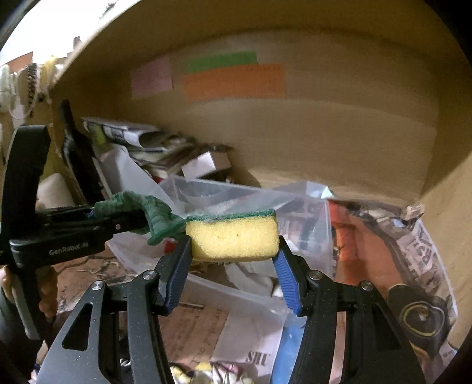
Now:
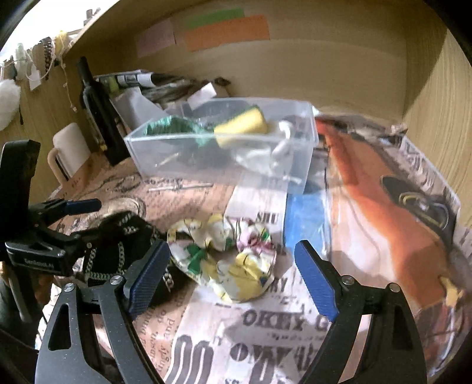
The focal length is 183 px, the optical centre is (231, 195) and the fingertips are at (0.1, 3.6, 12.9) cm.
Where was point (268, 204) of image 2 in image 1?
[261, 342]
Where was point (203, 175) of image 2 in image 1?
[194, 290]
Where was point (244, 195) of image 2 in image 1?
[237, 328]
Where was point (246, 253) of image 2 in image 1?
out of view
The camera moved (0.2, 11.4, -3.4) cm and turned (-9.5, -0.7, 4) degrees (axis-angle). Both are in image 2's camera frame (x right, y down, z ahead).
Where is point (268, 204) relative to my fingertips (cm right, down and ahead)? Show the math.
Match in image 1: (261, 342)
Lens distortion: too large to triangulate
Estimated depth ≈ 19.9 cm
Right of the camera = (x − centre x) × depth / focal length = (268 − 231) × 19.9 / 183 = 4.0 cm
Down from the camera = (y − centre y) × depth / focal length = (204 − 195) × 19.9 / 183 = 1.0 cm
Offset = (right, down, depth) − fingertips = (4.0, 1.0, 19.9) − (0.1, 3.6, 12.9) = (3.9, -2.6, 7.0) cm
Between the fingers? no
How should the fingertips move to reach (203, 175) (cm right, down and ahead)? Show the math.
Match in image 1: (194, 290)
Lens distortion: too large to triangulate
Estimated depth ≈ 23.6 cm
Right of the camera = (x − centre x) × depth / focal length = (203 − 231) × 23.6 / 183 = -3.6 cm
Down from the camera = (y − centre y) × depth / focal length = (175 − 195) × 23.6 / 183 = -2.6 cm
Offset = (right, down, depth) − fingertips = (-3.6, -2.6, 23.6) − (0.1, 3.6, 12.9) = (-3.7, -6.2, 10.7) cm
Between the fingers? no
